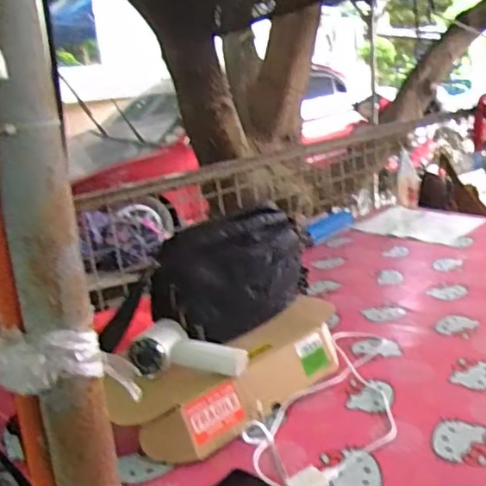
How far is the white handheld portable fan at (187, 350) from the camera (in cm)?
81.4
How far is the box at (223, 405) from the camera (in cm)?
82.8
